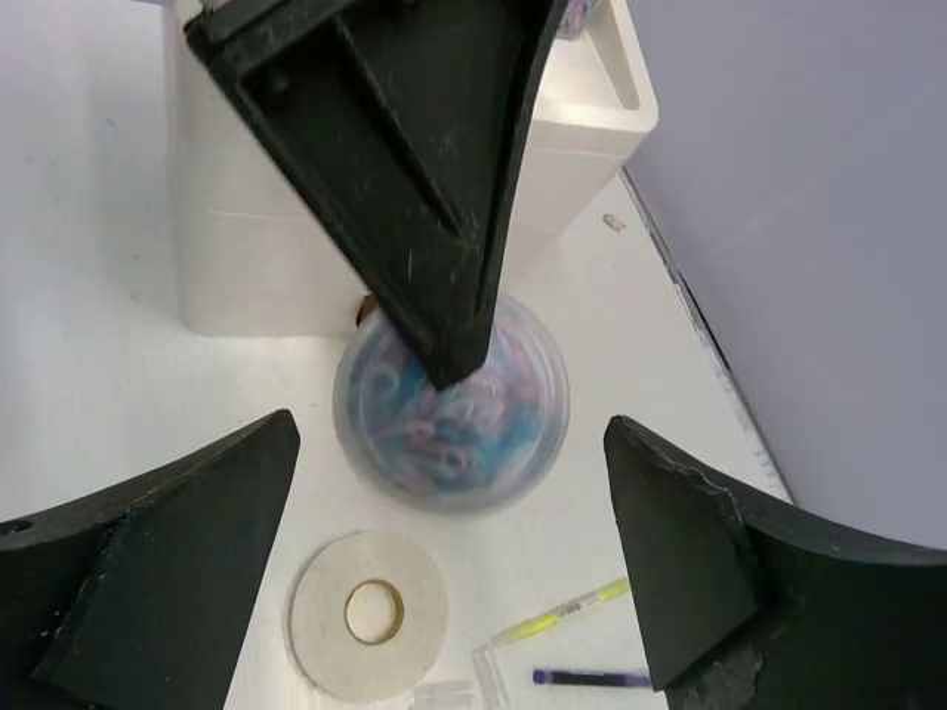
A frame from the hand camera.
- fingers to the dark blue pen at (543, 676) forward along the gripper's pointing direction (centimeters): 0.9
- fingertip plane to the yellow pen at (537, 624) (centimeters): 4.4
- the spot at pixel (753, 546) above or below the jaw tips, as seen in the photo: below
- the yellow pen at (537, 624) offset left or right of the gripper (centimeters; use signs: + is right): 5.6
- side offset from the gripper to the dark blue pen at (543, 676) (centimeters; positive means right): 5.9
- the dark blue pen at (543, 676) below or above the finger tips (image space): below
